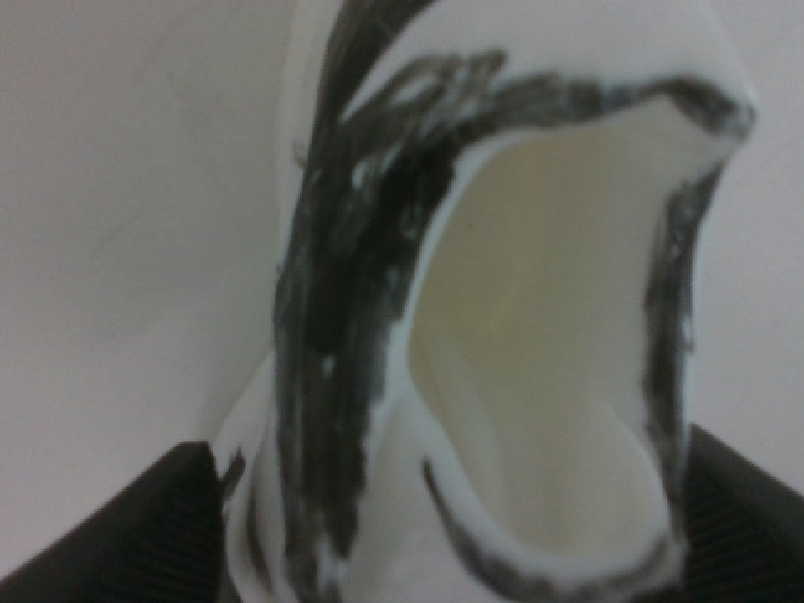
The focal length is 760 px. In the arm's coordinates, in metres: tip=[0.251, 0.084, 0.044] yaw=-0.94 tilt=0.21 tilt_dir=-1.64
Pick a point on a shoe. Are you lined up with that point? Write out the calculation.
Shoe: at (505, 319)
Spot straight below the gripper: (452, 487)
Error right in the picture ~ 0.012 m
Error up in the picture ~ 0.022 m
Picture right, in the arm's axes = (cos(yaw), sin(yaw)) = (cos(-0.94), sin(-0.94)) = (0.590, -0.808)
Picture up, in the arm's axes = (-sin(yaw), cos(yaw)) = (0.808, 0.590)
Move = error right * picture right + error up * picture up = 0.012 * (0.590, -0.808) + 0.022 * (0.808, 0.590) = (0.025, 0.003) m
Goal = tip + move = (0.251, 0.084) + (0.025, 0.003) = (0.276, 0.087) m
Distance to move = sqrt(0.025**2 + 0.003**2) = 0.025 m
Lined up (within 0.02 m)? 0.025 >= 0.02, so no
